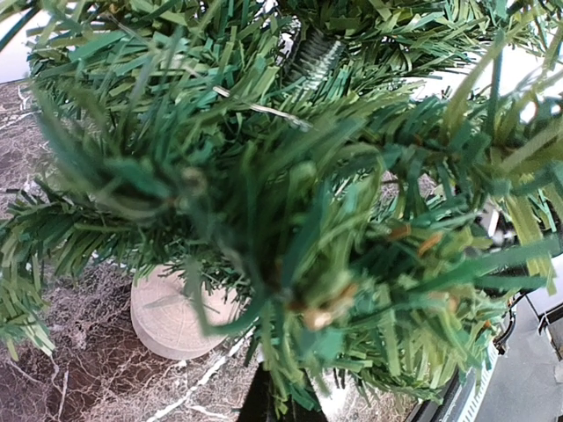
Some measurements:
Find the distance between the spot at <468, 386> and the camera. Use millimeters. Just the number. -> 358
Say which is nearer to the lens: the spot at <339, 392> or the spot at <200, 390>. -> spot at <200, 390>
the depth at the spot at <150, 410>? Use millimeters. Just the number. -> 206
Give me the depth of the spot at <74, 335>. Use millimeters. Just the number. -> 213
